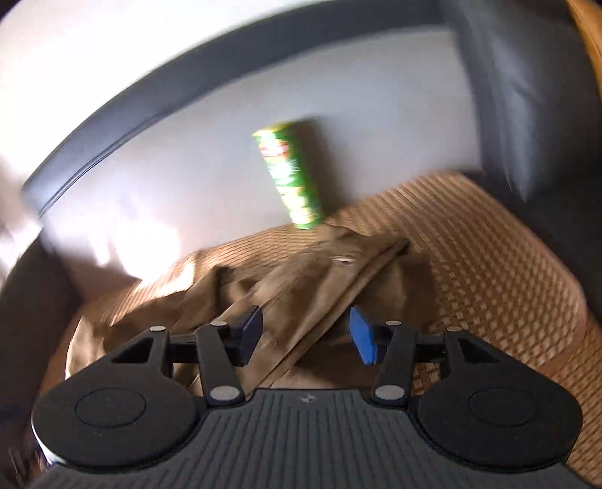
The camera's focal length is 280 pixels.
As far as I can tell, pixel column 149, row 395 is 4.8cm from the camera.
As far as I can tell, pixel column 129, row 279 is 72.4cm from the camera.
As far as I can tell, pixel column 247, row 116 is 52.6cm from the camera.
As far as I can tell, pixel column 313, row 416 is 4.9cm from the camera.
As far as I can tell, pixel column 178, row 77 is 47.9cm from the camera.
